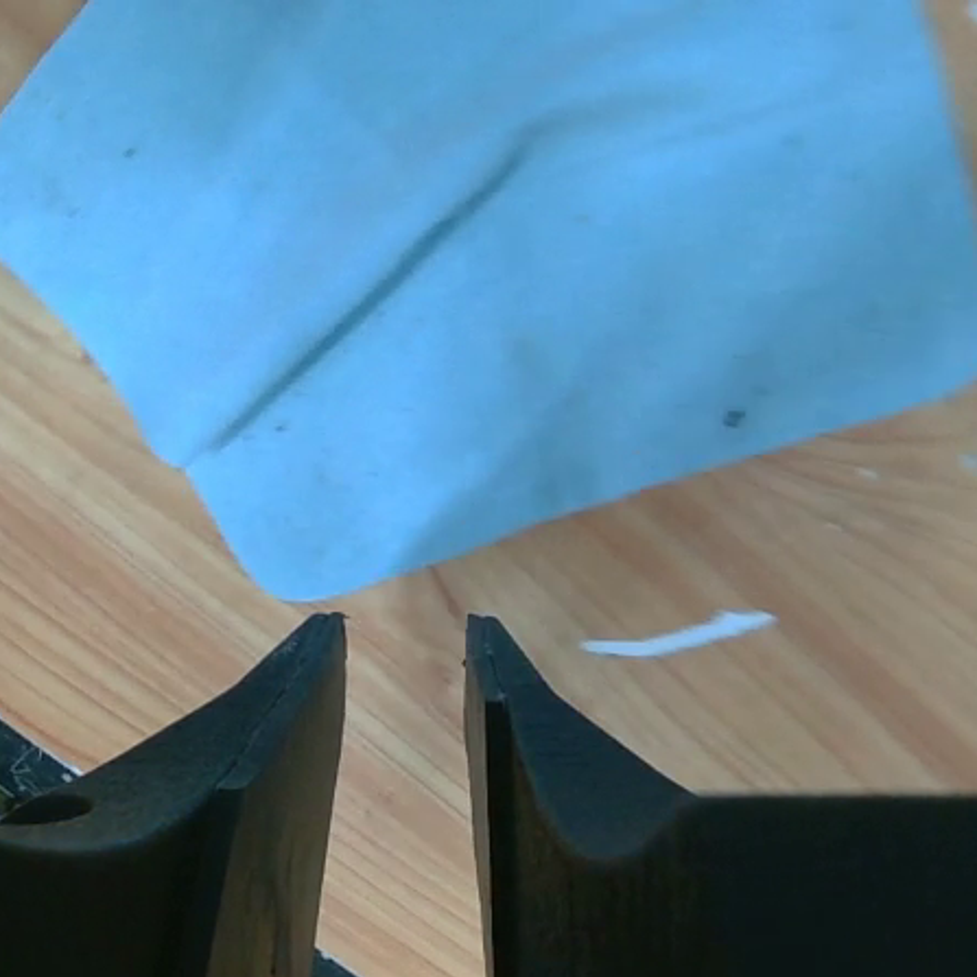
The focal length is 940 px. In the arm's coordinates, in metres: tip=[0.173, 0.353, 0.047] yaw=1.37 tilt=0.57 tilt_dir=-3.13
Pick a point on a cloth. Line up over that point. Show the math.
Cloth: pixel (505, 287)
Going straight down, the gripper lands at: (427, 580)
Gap right in the picture ~ 0.014 m
Gap up in the picture ~ 0.053 m
Picture right, in the arm's axes = (cos(yaw), sin(yaw)) = (cos(1.37), sin(1.37)) = (0.199, 0.980)
Picture up, in the arm's axes = (-sin(yaw), cos(yaw)) = (-0.980, 0.199)
Move = gap right * picture right + gap up * picture up = 0.014 * (0.199, 0.980) + 0.053 * (-0.980, 0.199) = (-0.049, 0.024) m
Goal = tip + move = (0.173, 0.353) + (-0.049, 0.024) = (0.124, 0.377) m
Length of the move = sqrt((-0.049)**2 + 0.024**2) = 0.055 m
Already lined up (within 0.02 m)? 0.055 >= 0.02, so no
